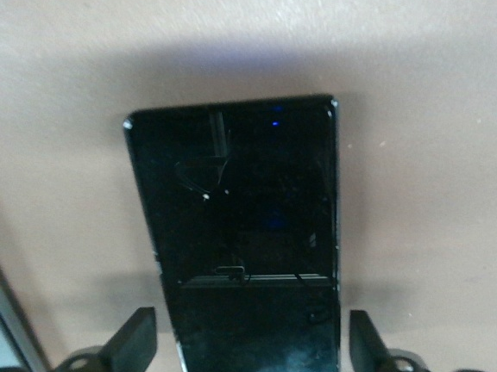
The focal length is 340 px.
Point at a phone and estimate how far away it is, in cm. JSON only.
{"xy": [242, 248], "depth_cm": 12.4}
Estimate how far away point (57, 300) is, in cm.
14.8
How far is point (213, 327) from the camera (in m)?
0.138
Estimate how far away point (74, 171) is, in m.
0.124
